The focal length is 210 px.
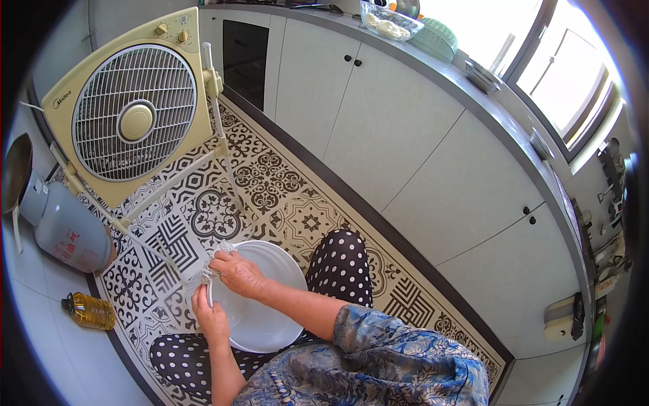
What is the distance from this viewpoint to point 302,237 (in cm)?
97.9

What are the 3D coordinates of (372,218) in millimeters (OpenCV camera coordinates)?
(277, 55, 1072)

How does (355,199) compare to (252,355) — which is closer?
(252,355)

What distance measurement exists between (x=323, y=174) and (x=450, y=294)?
990 mm

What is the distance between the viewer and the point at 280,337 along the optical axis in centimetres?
49.7

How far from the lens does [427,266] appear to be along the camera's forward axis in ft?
3.094

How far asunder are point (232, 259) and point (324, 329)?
233 millimetres

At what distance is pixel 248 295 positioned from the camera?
1.236ft

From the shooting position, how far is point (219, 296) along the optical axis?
2.562 ft

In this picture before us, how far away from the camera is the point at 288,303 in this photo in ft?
1.195

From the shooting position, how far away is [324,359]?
278 millimetres

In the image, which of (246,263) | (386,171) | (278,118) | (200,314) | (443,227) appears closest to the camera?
(200,314)

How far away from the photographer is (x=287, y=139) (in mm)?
1275

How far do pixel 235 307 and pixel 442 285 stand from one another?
1.011 metres

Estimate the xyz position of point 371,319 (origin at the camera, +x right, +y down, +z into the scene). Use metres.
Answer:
(0.085, 0.183, 0.301)

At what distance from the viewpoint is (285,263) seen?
58.8 centimetres

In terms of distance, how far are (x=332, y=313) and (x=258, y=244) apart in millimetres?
286

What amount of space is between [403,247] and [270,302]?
0.819 m

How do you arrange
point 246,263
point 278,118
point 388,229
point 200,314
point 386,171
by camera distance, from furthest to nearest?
point 278,118
point 388,229
point 386,171
point 246,263
point 200,314

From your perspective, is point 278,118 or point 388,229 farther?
point 278,118

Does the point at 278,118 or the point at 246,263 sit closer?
the point at 246,263

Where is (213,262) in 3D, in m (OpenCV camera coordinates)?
(-0.225, 0.116, 0.389)

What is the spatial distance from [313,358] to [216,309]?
0.706 feet
